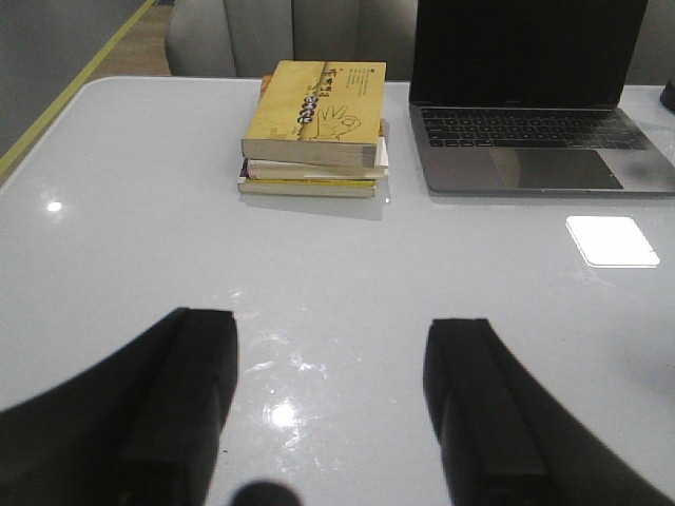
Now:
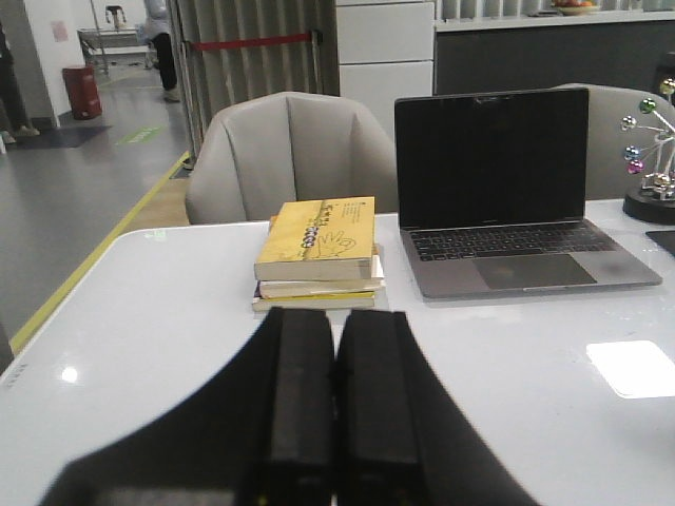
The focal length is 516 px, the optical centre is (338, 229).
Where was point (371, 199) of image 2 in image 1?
[382, 66]
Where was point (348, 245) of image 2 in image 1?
[352, 124]
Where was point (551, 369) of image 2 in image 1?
[560, 287]
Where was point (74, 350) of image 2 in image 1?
[38, 221]
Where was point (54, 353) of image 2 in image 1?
[16, 223]
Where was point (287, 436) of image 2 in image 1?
on the gripper
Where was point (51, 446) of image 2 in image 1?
[13, 334]
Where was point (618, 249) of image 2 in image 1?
[650, 148]
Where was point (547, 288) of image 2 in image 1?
[567, 190]
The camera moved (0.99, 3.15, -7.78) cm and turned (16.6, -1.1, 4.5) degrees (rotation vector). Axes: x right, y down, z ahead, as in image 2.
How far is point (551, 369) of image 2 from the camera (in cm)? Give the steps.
Match in image 1: (560, 287)
Lens distortion: small
Corrected for the turn = (560, 287) rotated by (-16.6, 1.1, -4.5) degrees = (599, 429)
Shift in y = 429 - 369 = 60 px
Pixels from centre = 429 - 229 = 200 px
Depth = (focal length * move down - pixels from centre * move ahead) / shift = (516 * 3.15 - 200 * (-7.78)) / 60 = (1625.4 - (-1556)) / 60 = 3181.4 / 60 = 53.0 cm
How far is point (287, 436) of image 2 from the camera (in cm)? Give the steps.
Match in image 1: it moves with the camera, so can't triangulate
Depth by eye ~ 7.6 cm
